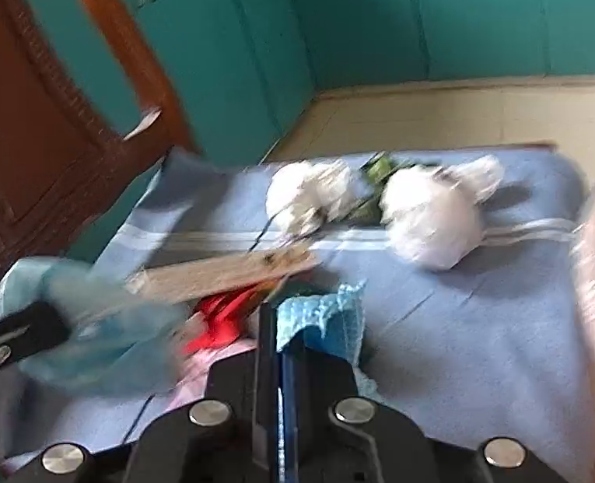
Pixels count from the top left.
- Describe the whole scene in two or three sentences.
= A blue cloth with white stripes covers a flat surface next to a brown wooden chair-like frame, with a teal wall and pale floor behind. On the cloth are two white bundles with something green between them, a flat light-brown strip, and a pile of red, pink and light blue items. Black gripper parts with silver screws reach in from the bottom, and another dark tool at the left is by a light blue piece of material.
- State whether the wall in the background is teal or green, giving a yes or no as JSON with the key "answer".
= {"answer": "yes"}
- Need depth of the point @ (323,318) from the camera. Answer in mm. Just the number.
= 112
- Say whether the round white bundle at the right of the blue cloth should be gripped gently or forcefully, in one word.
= Gently
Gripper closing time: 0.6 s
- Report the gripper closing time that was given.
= The gripper closing time is 0.6 s.
- Which is farther out, the surface at (502,427) or the surface at (411,192)?
= surface at (411,192)
